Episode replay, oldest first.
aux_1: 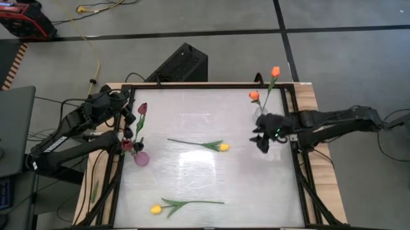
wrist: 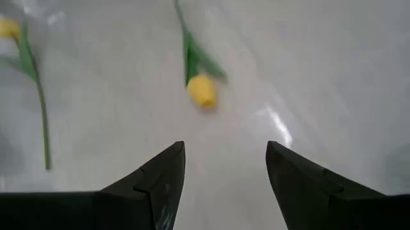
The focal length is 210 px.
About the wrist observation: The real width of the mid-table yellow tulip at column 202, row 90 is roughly 3.6 cm.
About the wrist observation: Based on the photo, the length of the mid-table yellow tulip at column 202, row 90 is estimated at 5.0 cm.
